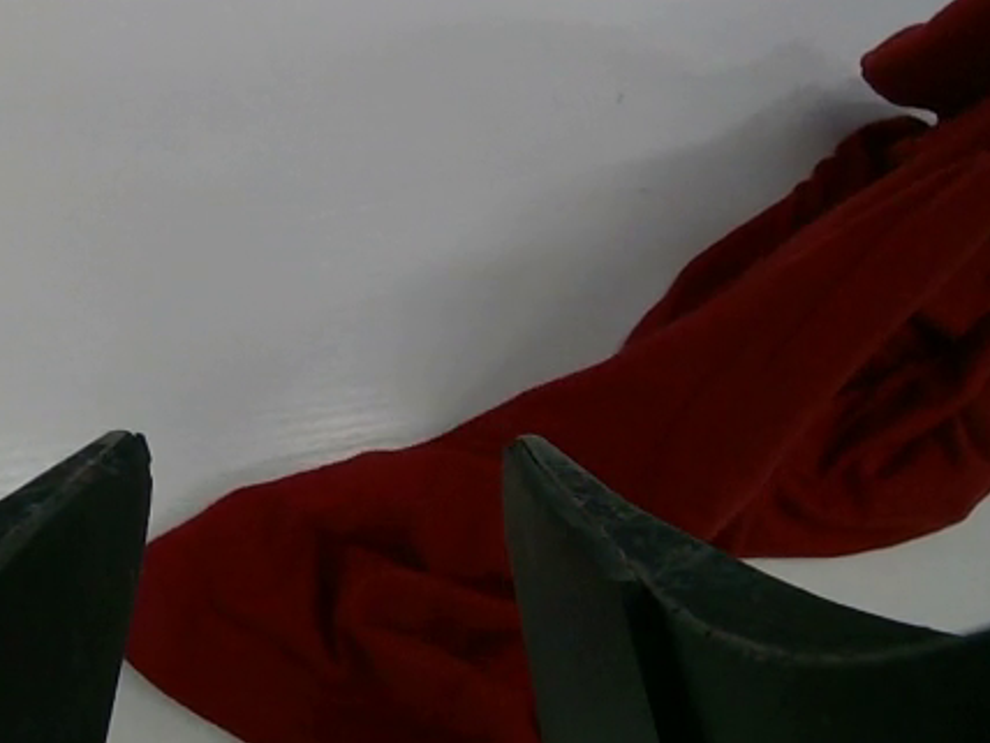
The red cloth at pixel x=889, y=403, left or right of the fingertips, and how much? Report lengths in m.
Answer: 0.255 to the right
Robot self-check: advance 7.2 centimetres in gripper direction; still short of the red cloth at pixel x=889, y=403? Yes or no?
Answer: yes
